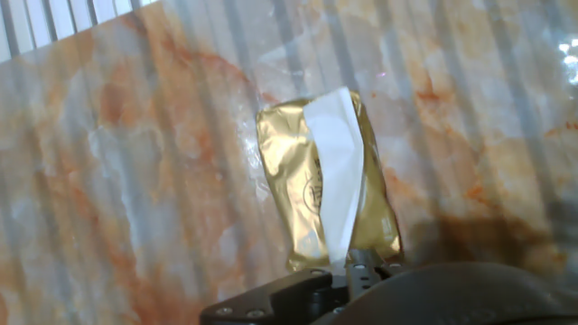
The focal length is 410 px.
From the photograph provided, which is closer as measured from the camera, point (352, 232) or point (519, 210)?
point (352, 232)

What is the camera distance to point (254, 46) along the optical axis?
386 millimetres

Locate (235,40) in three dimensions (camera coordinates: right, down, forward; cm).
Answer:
(-5.7, -11.8, 38.8)

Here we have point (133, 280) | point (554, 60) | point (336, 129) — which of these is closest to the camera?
point (336, 129)

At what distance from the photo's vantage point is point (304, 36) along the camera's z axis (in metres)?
0.380

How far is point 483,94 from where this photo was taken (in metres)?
0.358

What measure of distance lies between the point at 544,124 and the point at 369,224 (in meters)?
0.180

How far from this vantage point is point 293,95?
380 millimetres

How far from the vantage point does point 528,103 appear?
353 mm

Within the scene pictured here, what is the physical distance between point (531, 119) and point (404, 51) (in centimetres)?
12.4

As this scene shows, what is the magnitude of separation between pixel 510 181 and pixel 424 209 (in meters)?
0.076

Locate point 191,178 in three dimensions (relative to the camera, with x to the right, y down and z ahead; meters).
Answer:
(-0.098, 0.013, 0.389)

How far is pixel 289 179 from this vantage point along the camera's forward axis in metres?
0.321

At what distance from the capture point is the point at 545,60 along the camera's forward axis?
35.3cm

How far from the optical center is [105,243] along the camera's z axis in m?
0.397

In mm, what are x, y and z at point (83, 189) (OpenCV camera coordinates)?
(-207, 24, 402)

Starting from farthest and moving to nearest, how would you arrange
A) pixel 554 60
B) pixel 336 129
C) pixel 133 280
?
pixel 133 280, pixel 554 60, pixel 336 129

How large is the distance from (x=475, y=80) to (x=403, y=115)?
68mm

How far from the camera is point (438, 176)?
361 mm

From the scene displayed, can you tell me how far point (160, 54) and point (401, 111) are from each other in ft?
0.773

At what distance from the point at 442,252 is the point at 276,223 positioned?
149 millimetres

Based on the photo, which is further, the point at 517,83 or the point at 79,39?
the point at 79,39
